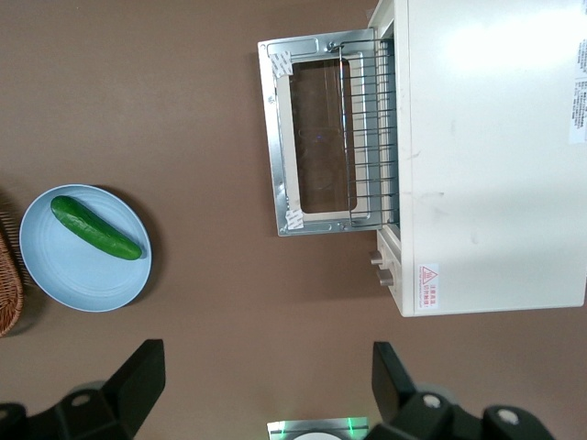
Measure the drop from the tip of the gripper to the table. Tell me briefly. The tool tip's height over the table is 43.8 cm.
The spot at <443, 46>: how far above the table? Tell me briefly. Measured up from the table, the spot at <443, 46> is at 20.8 cm.
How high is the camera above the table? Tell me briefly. The lens's height over the table is 57.5 cm.
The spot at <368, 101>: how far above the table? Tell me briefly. Relative to the table, the height of the spot at <368, 101> is 3.1 cm.
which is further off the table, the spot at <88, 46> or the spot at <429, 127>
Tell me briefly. Of the spot at <88, 46> and the spot at <429, 127>, the spot at <429, 127> is higher.
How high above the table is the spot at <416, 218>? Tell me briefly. The spot at <416, 218> is 20.7 cm above the table.
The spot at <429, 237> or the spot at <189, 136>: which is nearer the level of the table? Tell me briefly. Of the spot at <429, 237> and the spot at <189, 136>, the spot at <189, 136> is lower.
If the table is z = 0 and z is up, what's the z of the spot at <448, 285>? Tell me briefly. The spot at <448, 285> is 20.8 cm above the table.
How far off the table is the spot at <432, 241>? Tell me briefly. Measured up from the table, the spot at <432, 241> is at 20.8 cm.
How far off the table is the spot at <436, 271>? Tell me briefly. Relative to the table, the height of the spot at <436, 271> is 20.8 cm.
